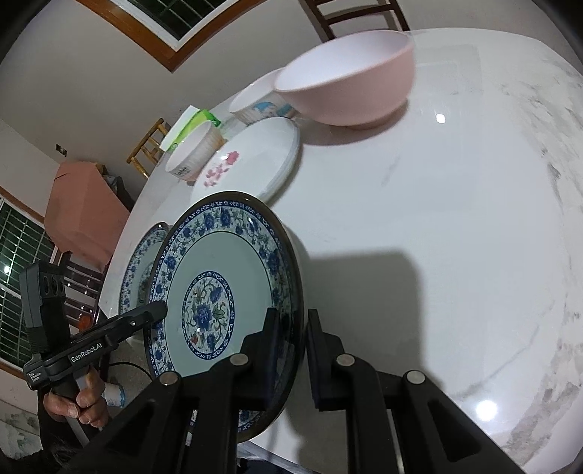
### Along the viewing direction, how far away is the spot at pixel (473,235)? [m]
Somewhere near 0.119 metres.

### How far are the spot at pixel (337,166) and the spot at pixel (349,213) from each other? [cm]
Straight line: 6.0 centimetres.

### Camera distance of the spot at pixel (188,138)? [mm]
381 millimetres from the camera.

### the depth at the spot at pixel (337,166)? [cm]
21.4 centimetres or so.

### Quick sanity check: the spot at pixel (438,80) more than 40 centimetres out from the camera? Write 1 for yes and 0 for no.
0

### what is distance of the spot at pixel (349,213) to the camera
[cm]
Close to 18.2 centimetres.

